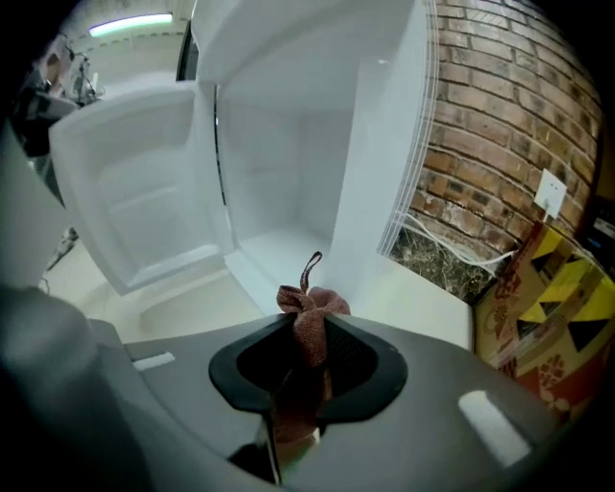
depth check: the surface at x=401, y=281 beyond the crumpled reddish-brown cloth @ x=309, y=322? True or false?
True.
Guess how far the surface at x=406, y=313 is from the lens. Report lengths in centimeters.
28.6 centimeters.
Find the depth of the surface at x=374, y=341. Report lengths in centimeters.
6.0 centimeters.
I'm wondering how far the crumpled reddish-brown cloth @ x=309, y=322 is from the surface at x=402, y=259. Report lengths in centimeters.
43.6 centimeters.
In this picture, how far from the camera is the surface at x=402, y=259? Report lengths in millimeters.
415 millimeters.
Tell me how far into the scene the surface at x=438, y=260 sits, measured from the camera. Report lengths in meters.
0.331 meters.
